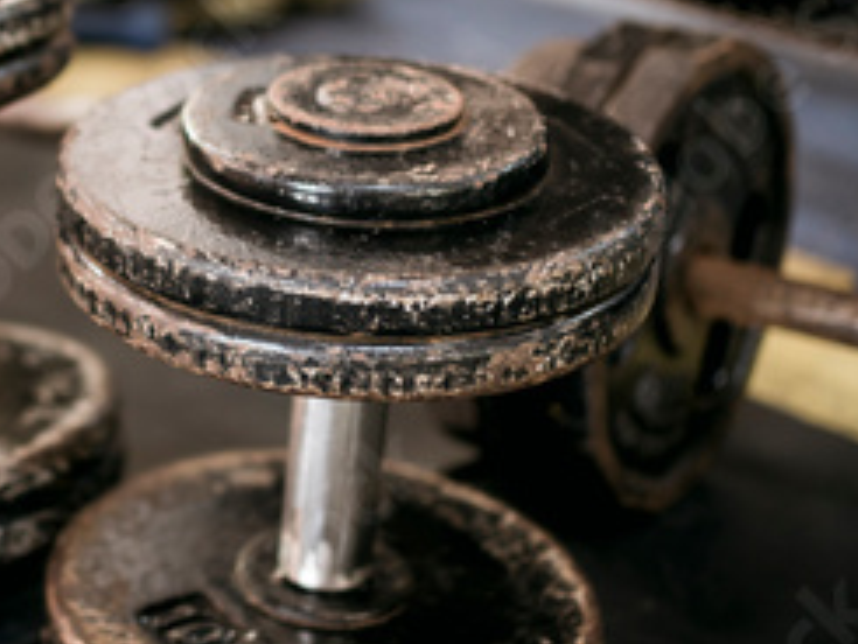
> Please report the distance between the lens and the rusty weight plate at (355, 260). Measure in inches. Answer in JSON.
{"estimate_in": 33.8}
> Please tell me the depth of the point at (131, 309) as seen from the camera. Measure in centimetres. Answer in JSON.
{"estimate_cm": 89.1}
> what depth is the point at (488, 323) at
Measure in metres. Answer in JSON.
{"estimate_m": 0.854}
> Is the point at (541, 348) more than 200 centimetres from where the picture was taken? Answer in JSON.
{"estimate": false}
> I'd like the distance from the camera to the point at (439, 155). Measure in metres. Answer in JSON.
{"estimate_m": 0.894}
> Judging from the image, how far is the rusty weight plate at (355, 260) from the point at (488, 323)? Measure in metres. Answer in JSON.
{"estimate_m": 0.054}
